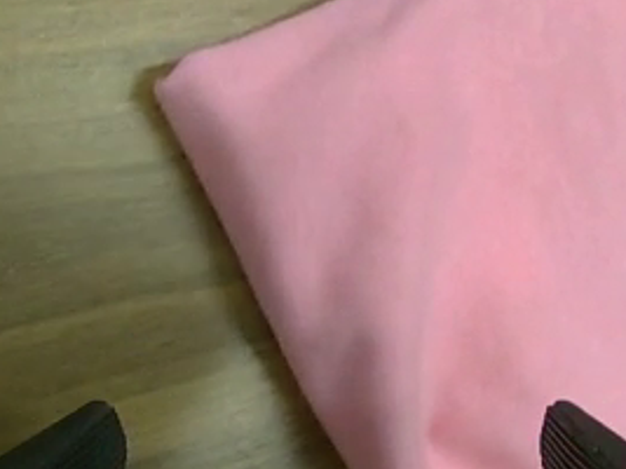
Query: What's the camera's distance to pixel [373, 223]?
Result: 17.8 cm
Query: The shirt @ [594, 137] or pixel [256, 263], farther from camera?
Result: the shirt @ [594, 137]
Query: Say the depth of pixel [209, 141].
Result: 17.3 cm
